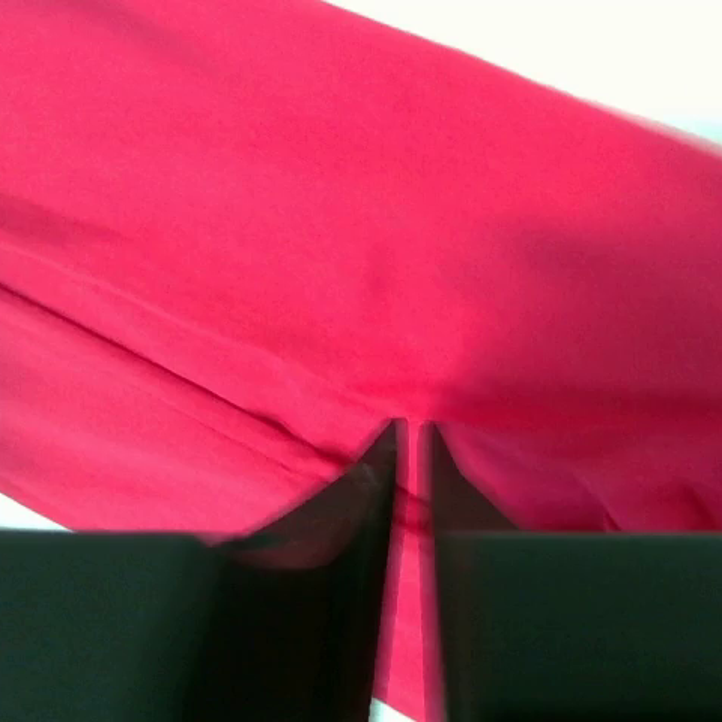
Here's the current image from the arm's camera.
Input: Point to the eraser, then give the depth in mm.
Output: I can't spot any eraser.
